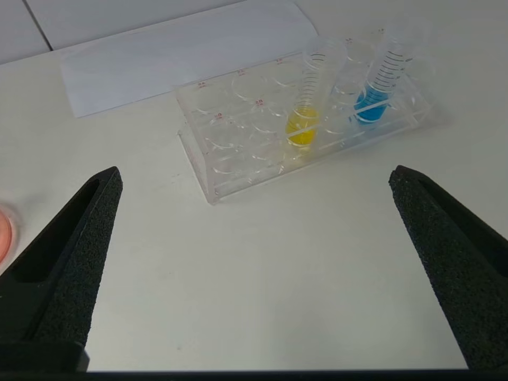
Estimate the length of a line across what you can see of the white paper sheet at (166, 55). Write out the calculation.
Physical span: about 30.6 cm
Endpoints: (65, 84), (305, 17)
Span in pixels = sqrt((305 - 65)^2 + (84 - 17)^2) = 249 px
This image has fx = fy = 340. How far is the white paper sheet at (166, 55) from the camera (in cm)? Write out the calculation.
Distance = focal length * physical span / span in pixels = 340 * 30.6 / 249 = 41.8 cm
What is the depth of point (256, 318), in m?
0.275
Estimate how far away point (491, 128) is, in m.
0.367
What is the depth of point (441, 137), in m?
0.361
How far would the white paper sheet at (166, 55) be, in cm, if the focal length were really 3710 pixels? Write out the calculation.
Distance = focal length * physical span / span in pixels = 3710 * 30.6 / 249 = 455.9 cm
